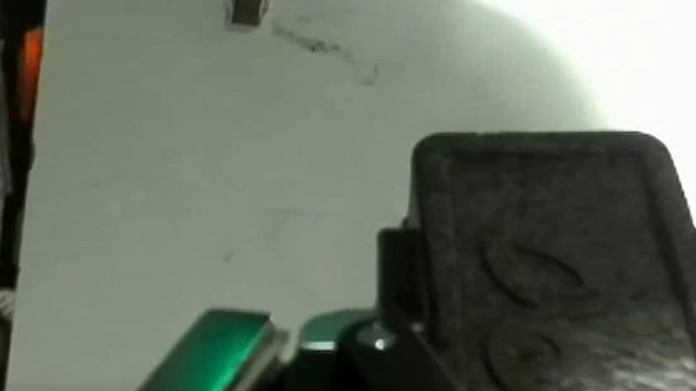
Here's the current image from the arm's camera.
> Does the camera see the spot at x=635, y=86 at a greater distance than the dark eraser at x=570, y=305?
Yes.
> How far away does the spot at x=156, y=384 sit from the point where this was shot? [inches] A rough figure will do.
About 4 in.
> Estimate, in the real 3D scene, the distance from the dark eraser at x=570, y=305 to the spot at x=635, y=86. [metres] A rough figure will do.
About 0.18 m.
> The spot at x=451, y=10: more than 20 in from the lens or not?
No.
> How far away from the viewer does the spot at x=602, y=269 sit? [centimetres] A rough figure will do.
About 15 cm.
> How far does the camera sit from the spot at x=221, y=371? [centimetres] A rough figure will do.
About 11 cm.
